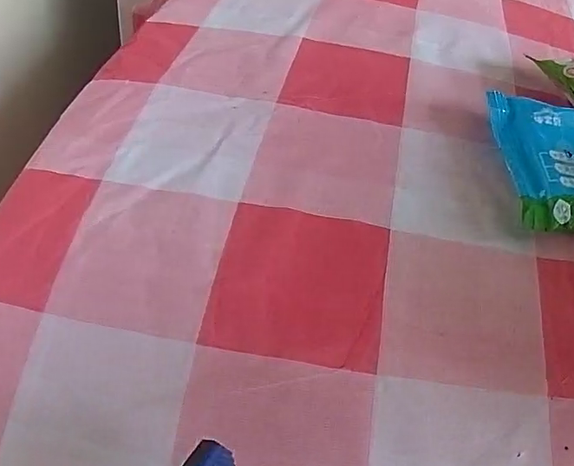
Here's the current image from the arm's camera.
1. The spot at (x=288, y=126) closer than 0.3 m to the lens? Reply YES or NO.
YES.
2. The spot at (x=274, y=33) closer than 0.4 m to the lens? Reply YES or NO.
YES.
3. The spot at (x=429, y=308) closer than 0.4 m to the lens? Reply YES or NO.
YES.
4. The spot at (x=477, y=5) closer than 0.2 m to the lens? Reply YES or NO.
NO.
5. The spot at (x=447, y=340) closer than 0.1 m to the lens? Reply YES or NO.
NO.
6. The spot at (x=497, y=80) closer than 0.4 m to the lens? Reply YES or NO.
YES.
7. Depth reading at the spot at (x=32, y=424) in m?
Roughly 0.142 m.
